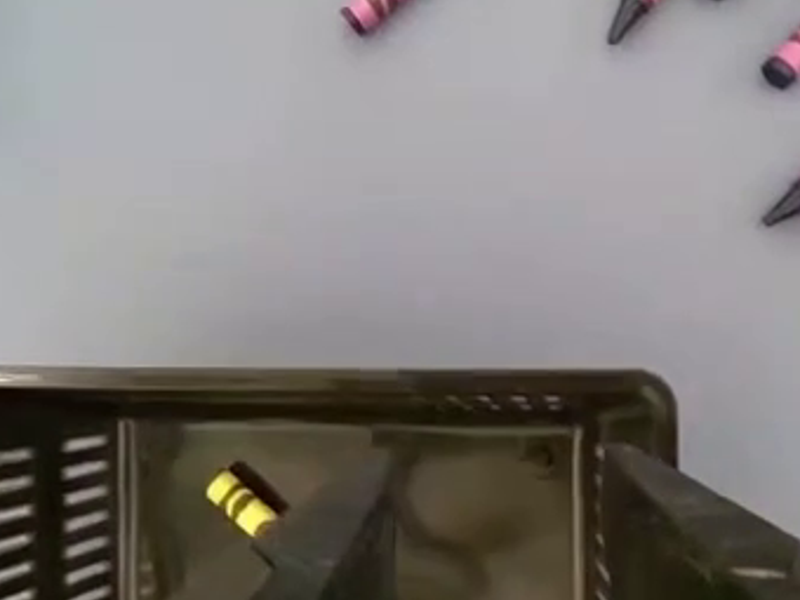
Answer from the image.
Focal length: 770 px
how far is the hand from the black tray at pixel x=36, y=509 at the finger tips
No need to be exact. Something like 14 cm.
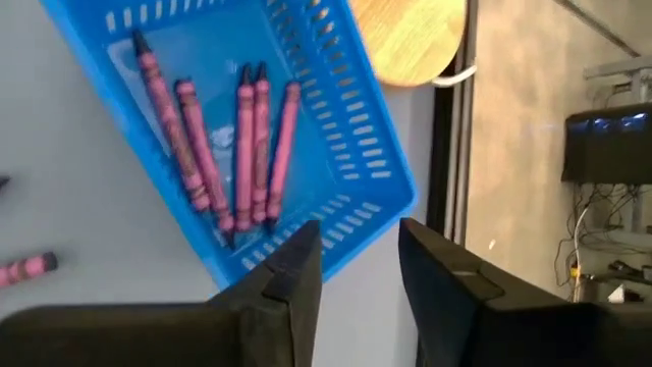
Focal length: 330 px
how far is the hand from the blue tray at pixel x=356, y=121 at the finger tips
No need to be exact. Something like 9 cm.
